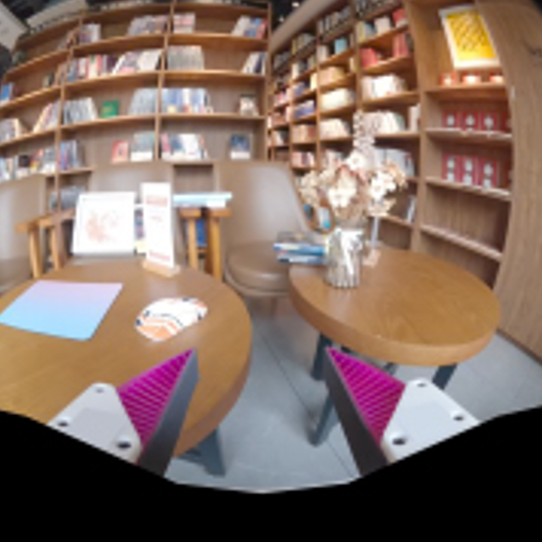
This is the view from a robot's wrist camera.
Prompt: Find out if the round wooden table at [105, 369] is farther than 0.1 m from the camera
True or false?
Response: true

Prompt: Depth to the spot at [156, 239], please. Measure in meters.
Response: Looks like 0.578 m.

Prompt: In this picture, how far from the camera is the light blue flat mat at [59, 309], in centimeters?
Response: It's roughly 38.4 cm from the lens.

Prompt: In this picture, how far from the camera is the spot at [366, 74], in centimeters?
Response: About 200.4 cm from the camera.

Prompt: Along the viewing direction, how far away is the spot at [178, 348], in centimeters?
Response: Maybe 35.8 cm.

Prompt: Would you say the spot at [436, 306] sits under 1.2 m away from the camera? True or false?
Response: true

